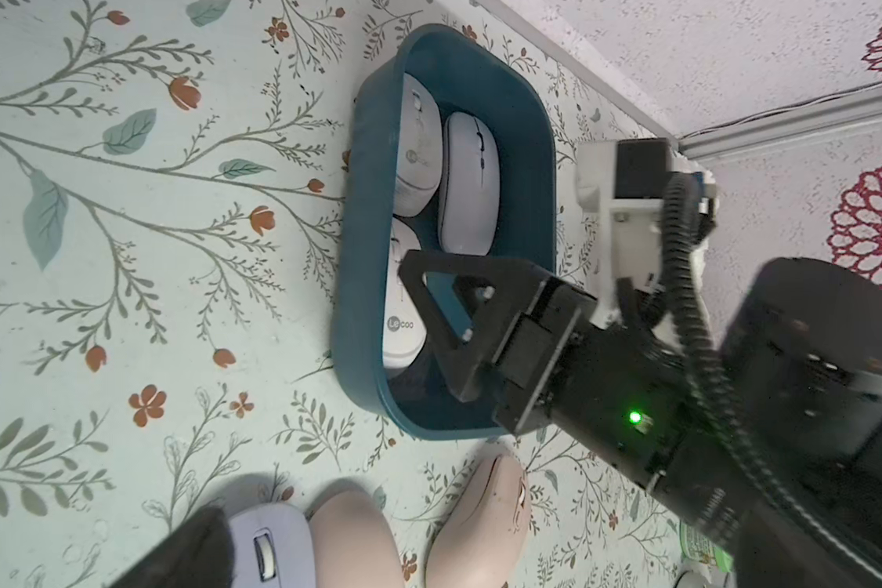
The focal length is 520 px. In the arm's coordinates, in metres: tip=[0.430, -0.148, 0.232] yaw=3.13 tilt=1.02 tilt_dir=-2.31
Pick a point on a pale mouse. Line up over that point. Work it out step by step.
Pale mouse: at (483, 535)
Going straight down, the gripper lands at: (131, 429)
Error right in the image ≈ 0.212 m
Error up in the image ≈ -0.081 m
Image right, in the arm's axes = (cos(yaw), sin(yaw)) = (cos(3.13), sin(3.13)) = (-1.000, 0.012)
Image up, in the arm's axes = (-sin(yaw), cos(yaw)) = (-0.012, -1.000)
Move = error right × image right + error up × image up = 0.212 × (-1.000, 0.012) + (-0.081) × (-0.012, -1.000) = (-0.211, 0.084) m
New position = tip + move = (0.430, -0.148) + (-0.211, 0.084) = (0.219, -0.064) m
Distance to move = √((-0.211)² + 0.084²) = 0.227 m
Lined up before moving (within 0.02 m)? 0.227 ≥ 0.02, so no
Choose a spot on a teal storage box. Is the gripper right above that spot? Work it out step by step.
Teal storage box: at (473, 85)
Going straight down, the gripper lands at: (131, 429)
Error right in the image ≈ 0.189 m
Error up in the image ≈ 0.225 m
Image right, in the arm's axes = (cos(yaw), sin(yaw)) = (cos(3.13), sin(3.13)) = (-1.000, 0.012)
Image up, in the arm's axes = (-sin(yaw), cos(yaw)) = (-0.012, -1.000)
Move = error right × image right + error up × image up = 0.189 × (-1.000, 0.012) + 0.225 × (-0.012, -1.000) = (-0.192, -0.223) m
New position = tip + move = (0.430, -0.148) + (-0.192, -0.223) = (0.238, -0.371) m
Distance to move = √((-0.192)² + (-0.223)²) = 0.294 m
Lined up (within 0.02 m)? 0.294 ≥ 0.02, so no
